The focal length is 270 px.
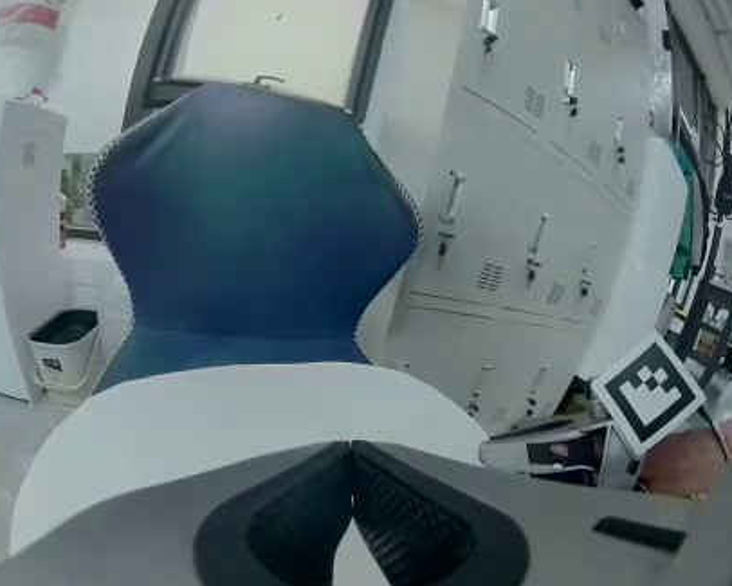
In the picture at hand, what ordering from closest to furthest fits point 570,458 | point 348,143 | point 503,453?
point 570,458, point 503,453, point 348,143

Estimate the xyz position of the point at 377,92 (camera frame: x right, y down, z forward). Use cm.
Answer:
(5.5, -81.1, 97.7)

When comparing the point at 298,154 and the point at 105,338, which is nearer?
the point at 298,154

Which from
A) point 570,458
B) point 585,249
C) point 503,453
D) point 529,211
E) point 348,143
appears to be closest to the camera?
point 570,458

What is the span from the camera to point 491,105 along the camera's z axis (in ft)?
1.73

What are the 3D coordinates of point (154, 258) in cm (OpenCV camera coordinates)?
(-28.8, -5.1, 31.3)

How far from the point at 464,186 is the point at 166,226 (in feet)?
1.85

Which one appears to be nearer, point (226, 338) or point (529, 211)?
point (226, 338)

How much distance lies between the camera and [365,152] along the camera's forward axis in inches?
17.08

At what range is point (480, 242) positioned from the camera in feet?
2.05

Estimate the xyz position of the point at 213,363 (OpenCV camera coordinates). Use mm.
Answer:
(-215, 98, 344)

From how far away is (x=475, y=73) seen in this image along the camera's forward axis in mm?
495

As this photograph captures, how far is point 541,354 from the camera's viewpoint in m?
0.84

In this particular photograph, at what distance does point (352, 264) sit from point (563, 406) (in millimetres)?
1236

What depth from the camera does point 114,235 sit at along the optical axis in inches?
10.70

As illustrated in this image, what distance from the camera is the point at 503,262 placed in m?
0.67

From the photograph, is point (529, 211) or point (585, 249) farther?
point (585, 249)

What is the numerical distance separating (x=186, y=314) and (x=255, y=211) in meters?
0.18

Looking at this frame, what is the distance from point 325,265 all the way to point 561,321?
0.85 m

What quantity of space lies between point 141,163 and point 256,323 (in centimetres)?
28.2

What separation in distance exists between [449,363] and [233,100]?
743mm

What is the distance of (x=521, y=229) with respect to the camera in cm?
65.3

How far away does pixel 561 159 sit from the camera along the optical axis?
24.77 inches
